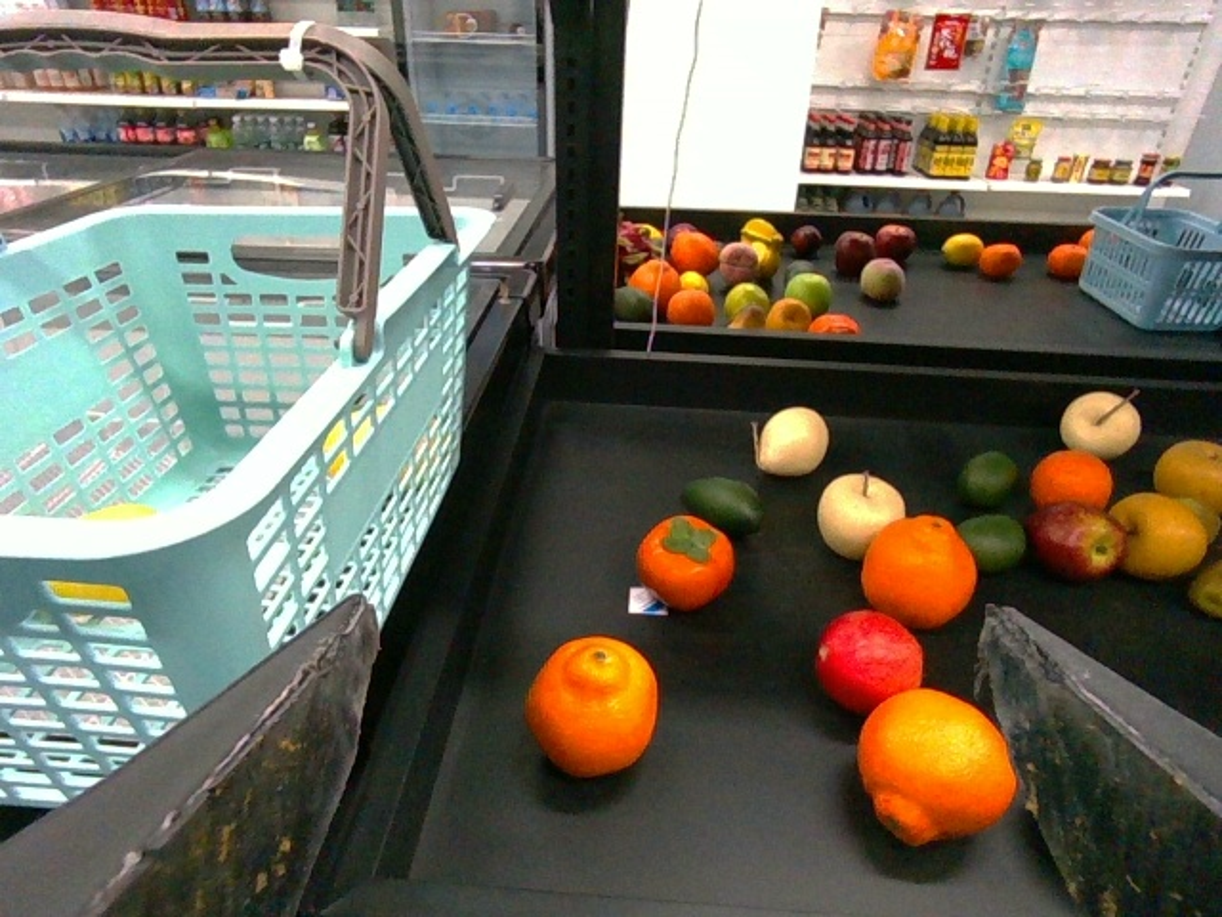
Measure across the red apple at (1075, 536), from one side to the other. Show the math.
Physical size ≈ 7.6 cm
Opposite edges: (1075, 503), (1075, 581)
Size in the image = 581 - 503 = 78 px
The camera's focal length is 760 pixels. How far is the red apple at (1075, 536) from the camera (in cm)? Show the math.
Depth = focal length · physical size / size in the image = 760 · 7.6 / 78 = 74.1 cm
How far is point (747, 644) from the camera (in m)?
0.654
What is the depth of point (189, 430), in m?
0.580
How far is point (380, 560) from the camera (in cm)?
40.2
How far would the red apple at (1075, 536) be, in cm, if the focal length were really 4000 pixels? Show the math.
Depth = focal length · physical size / size in the image = 4000 · 7.6 / 78 = 389.7 cm
